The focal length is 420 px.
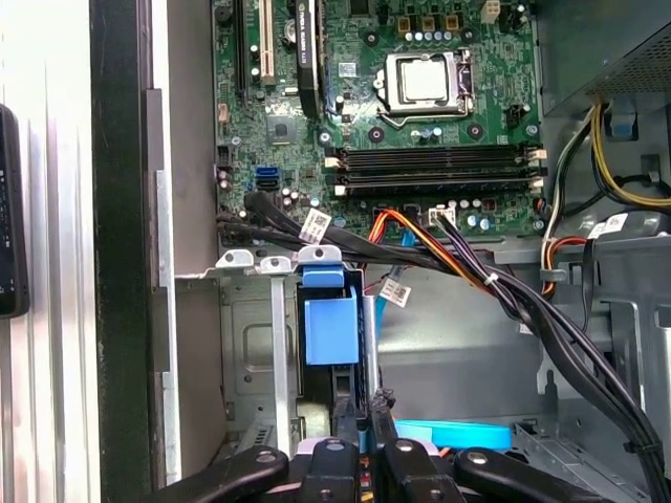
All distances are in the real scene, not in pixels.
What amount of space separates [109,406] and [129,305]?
37 mm

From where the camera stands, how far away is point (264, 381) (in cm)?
31.7

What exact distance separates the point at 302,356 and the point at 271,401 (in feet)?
0.547

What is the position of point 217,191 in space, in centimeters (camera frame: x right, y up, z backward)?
(-8.7, 4.8, -30.6)

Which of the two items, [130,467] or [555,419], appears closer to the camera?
[130,467]

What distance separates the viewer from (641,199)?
27.3 centimetres

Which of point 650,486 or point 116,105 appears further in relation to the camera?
point 650,486

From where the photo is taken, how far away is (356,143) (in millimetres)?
312

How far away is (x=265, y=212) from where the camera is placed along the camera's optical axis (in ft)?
0.826

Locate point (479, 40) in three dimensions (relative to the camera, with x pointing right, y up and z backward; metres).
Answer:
(0.111, 0.166, -0.316)

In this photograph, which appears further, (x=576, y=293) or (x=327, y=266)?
(x=576, y=293)

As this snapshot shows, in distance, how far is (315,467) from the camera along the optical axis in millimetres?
103

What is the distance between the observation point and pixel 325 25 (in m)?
0.314

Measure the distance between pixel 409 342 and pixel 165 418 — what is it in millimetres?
209

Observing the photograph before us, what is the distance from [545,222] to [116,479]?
305mm

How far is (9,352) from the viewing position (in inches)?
12.67

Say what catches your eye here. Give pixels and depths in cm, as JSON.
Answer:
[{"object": "motherboard", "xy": [398, 116], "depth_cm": 31.2}]

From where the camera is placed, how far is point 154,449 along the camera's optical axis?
0.150m
